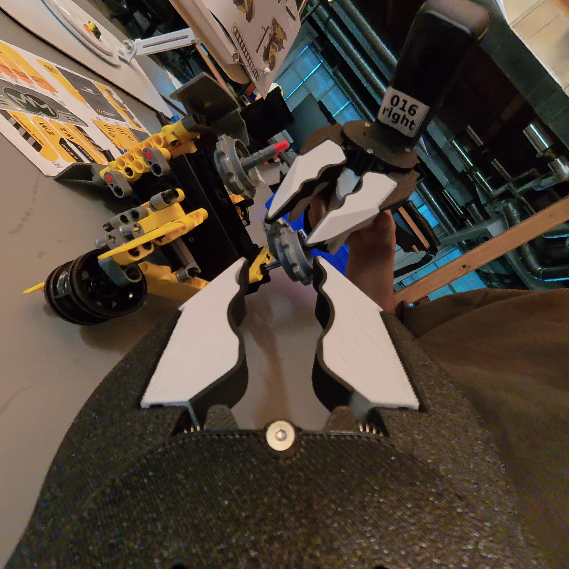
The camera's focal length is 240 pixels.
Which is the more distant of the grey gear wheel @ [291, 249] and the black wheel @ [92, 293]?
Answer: grey gear wheel
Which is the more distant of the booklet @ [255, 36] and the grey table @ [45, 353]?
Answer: booklet
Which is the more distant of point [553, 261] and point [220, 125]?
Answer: point [553, 261]
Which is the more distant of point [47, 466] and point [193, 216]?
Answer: point [193, 216]
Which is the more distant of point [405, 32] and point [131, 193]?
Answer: point [405, 32]
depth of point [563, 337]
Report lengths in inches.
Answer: 9.0
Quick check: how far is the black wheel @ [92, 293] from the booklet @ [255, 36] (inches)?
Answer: 17.4
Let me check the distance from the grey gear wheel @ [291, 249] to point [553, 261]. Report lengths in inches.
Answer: 177.0
